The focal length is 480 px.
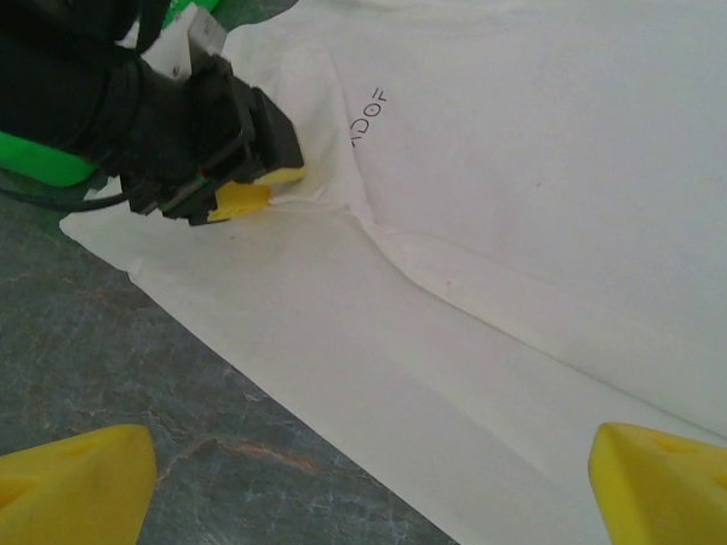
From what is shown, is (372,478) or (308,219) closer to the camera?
(372,478)

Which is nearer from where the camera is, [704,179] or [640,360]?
[640,360]

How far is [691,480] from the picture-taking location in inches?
2.64

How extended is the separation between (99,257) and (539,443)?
366 mm

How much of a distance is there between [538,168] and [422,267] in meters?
0.099

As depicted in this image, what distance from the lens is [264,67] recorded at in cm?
44.2

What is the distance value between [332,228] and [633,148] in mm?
199

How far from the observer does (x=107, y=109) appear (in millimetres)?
216

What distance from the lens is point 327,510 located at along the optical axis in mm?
254

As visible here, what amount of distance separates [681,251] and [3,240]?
0.559 m

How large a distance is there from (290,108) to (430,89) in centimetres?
12.2

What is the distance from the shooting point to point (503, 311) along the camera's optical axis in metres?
0.270

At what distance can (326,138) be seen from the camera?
37.5cm

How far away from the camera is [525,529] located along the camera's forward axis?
0.221 m

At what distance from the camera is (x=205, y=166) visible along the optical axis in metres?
0.263

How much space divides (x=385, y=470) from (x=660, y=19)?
0.349 m

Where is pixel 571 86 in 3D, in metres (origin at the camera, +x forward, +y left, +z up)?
(0.322, -0.144, 0.129)

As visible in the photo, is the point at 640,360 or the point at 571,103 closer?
the point at 640,360

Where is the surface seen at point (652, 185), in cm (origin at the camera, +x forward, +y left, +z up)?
(27.3, -17.0, 5.1)

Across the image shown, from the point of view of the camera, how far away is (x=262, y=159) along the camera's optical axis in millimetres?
284

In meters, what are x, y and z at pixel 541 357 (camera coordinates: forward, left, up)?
(0.252, -0.095, -0.046)

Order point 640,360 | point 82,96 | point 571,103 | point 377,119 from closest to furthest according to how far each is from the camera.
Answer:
point 82,96 < point 640,360 < point 571,103 < point 377,119

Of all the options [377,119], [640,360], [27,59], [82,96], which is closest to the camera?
[27,59]
